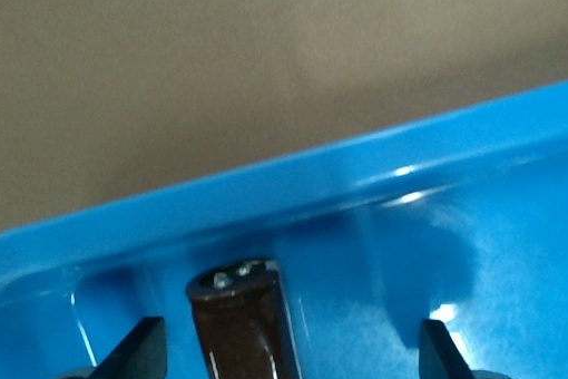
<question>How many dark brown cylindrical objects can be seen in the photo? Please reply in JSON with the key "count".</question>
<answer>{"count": 1}</answer>
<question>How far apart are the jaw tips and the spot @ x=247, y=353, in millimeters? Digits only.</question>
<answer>42</answer>
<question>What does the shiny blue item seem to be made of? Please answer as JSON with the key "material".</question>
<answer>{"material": "plastic"}</answer>
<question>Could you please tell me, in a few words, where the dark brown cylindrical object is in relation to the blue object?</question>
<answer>Inside the blue tray</answer>
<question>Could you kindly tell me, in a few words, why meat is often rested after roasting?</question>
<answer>To help it keep its juices</answer>
